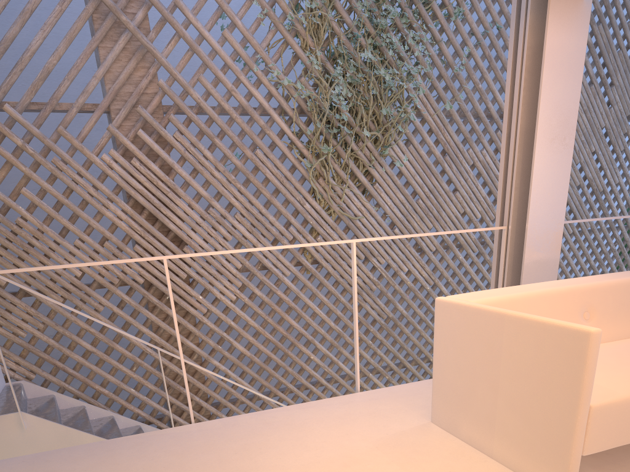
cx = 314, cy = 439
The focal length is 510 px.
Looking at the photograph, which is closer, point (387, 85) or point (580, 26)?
point (580, 26)

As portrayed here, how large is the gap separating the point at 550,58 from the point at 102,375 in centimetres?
230

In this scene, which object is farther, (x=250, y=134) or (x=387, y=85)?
(x=387, y=85)

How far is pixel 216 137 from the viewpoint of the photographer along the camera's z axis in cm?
254

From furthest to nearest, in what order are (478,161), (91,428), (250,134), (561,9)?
1. (478,161)
2. (250,134)
3. (91,428)
4. (561,9)

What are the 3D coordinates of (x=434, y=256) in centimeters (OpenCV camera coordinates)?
(79, -122, 337)

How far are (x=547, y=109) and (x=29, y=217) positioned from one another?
2137 mm

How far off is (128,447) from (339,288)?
357 centimetres

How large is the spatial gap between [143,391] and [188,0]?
2.81 metres

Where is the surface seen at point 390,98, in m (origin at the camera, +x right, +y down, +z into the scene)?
(0.44, -1.98, 2.94)

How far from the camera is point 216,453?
1.35 m

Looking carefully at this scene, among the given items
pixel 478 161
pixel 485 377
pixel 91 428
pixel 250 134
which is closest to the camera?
pixel 485 377

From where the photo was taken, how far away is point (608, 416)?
38.6 inches

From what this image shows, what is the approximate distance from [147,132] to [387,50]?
4.46 ft

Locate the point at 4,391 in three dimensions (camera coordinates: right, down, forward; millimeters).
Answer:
(-1451, -225, 2366)

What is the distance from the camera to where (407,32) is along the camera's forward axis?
2.79 m

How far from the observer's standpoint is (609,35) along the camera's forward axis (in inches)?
135

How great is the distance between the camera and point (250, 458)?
131 cm

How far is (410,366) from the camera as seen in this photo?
3.59 meters

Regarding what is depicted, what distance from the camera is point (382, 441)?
1.35 meters

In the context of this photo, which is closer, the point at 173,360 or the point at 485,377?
the point at 485,377

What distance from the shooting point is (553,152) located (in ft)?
5.12

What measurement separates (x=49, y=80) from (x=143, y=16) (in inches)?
60.7
